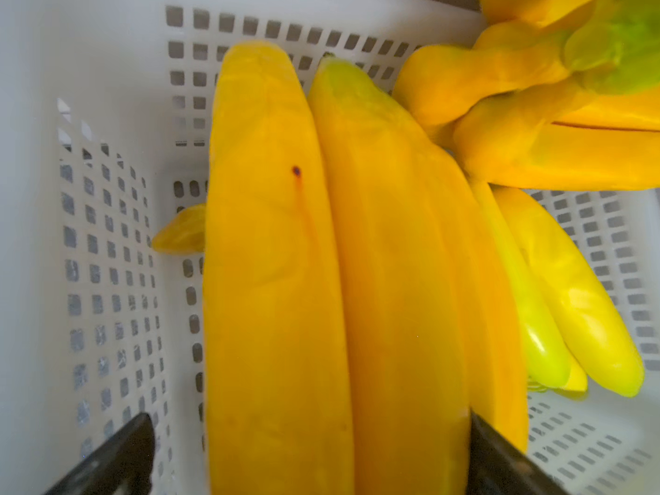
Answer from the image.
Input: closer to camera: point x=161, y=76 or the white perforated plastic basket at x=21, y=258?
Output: Pretty sure it's the white perforated plastic basket at x=21, y=258.
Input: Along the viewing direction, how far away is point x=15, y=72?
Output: Roughly 0.086 m from the viewpoint.
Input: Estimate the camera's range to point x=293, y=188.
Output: Looks like 0.083 m.
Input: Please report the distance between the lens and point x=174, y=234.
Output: I'd say 0.161 m.
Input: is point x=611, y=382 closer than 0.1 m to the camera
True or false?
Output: false
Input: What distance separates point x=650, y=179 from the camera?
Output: Depth: 0.160 m.
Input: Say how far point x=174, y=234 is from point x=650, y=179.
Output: The distance is about 0.236 m.
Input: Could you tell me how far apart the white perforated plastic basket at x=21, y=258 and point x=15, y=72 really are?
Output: Just about 0.051 m.
